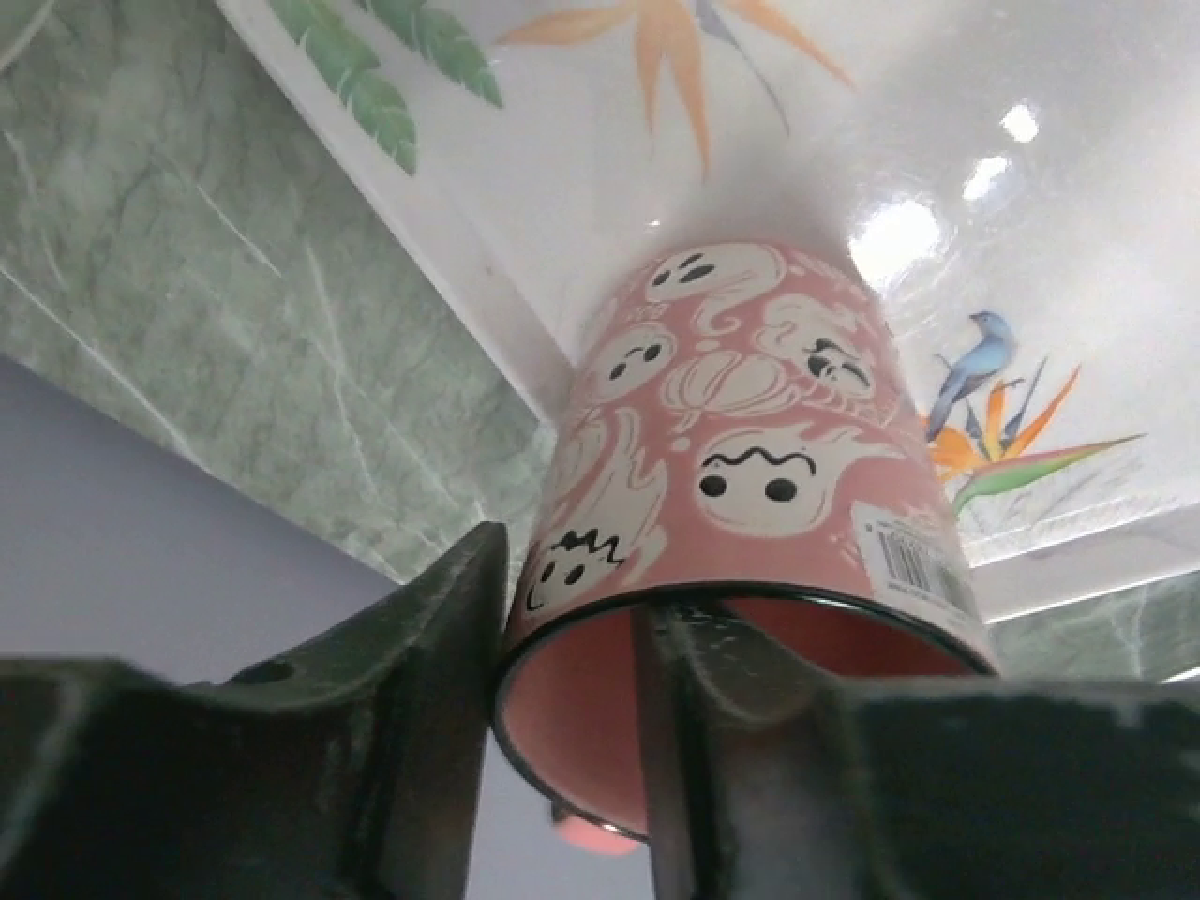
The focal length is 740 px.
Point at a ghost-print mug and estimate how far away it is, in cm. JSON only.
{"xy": [743, 464], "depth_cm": 12.4}
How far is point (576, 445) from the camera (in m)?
0.154
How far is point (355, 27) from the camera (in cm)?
16.7
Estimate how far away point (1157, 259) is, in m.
0.182
